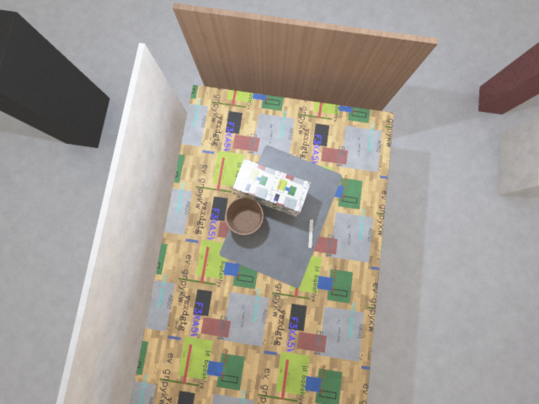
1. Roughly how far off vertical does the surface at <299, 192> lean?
90°
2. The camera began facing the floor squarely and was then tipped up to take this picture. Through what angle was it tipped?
8°
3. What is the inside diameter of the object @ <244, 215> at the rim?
5.0 in
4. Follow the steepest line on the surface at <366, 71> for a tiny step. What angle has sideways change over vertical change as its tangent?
0°
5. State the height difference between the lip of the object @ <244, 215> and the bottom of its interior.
4.0 in
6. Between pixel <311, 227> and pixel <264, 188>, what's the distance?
10.5 in
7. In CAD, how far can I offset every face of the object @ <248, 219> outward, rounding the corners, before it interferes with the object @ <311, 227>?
7.4 in
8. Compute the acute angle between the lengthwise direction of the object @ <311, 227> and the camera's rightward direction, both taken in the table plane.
86°
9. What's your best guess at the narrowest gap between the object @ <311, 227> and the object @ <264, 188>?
2.2 in
